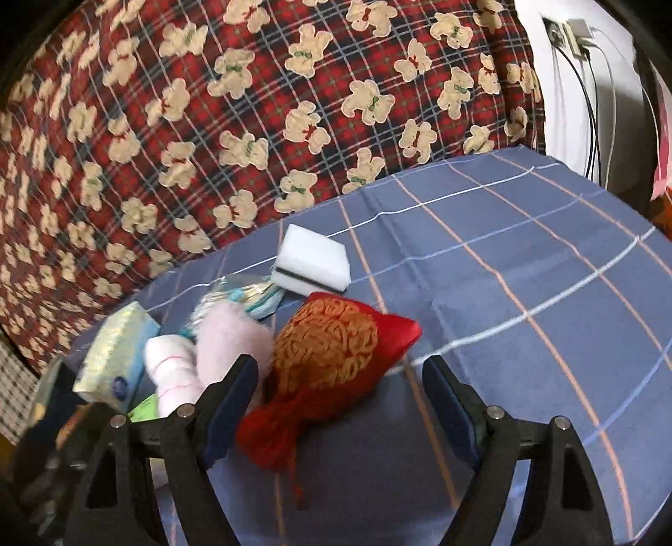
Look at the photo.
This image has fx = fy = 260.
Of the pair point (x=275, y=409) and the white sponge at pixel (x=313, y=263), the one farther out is the white sponge at pixel (x=313, y=263).
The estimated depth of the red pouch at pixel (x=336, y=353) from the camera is 133 millimetres.
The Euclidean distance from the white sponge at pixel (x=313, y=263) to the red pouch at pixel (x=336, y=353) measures 77 millimetres.
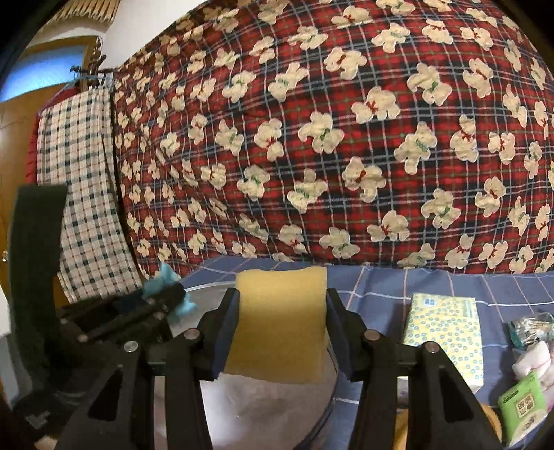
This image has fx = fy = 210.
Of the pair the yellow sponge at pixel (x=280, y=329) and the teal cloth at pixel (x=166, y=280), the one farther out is the teal cloth.
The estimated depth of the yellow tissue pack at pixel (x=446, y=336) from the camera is 142 millimetres.
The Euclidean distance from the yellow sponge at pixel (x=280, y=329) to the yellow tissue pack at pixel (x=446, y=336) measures 173 millimetres.
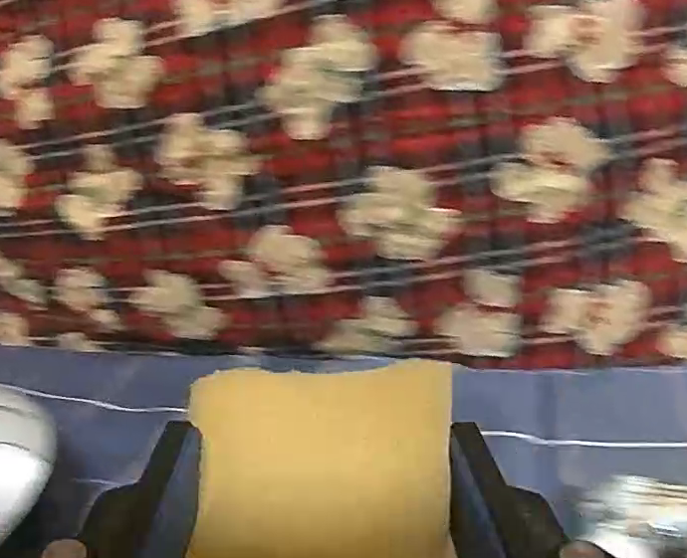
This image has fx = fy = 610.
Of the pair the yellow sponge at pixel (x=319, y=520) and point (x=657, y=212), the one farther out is point (x=657, y=212).
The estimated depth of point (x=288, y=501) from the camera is 108 millimetres.
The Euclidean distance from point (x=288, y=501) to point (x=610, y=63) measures 368 millimetres.
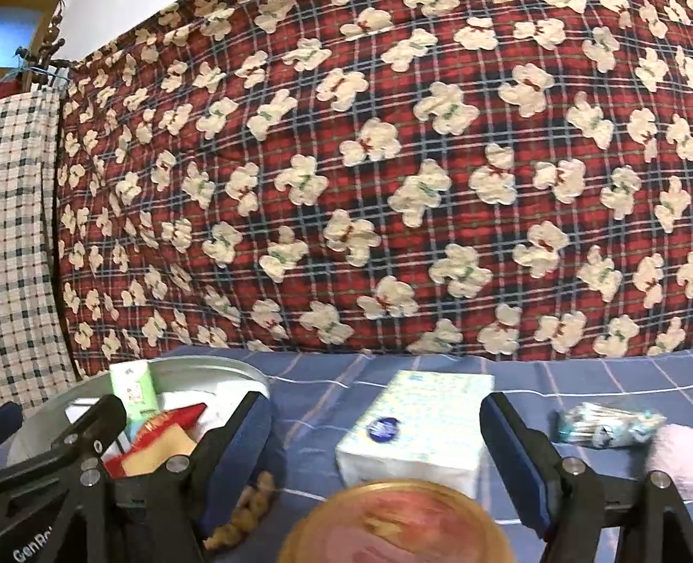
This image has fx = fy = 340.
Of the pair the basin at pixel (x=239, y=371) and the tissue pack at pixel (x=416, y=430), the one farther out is the basin.
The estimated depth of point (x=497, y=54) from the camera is 323 millimetres.
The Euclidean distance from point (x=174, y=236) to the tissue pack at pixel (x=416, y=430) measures 501 millimetres.
